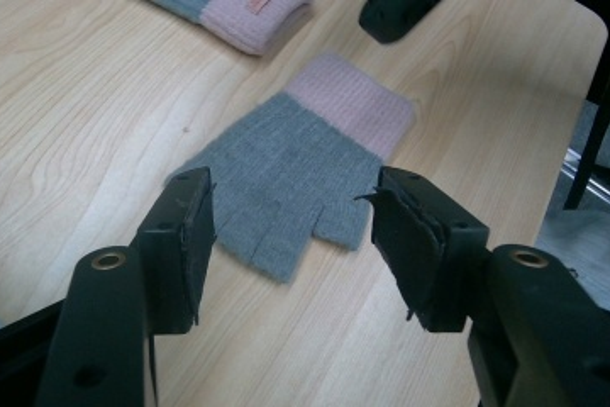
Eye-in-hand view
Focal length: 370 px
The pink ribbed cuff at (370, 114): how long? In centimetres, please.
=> 8.3 centimeters
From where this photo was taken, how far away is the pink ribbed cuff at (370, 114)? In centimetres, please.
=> 25.7 centimeters
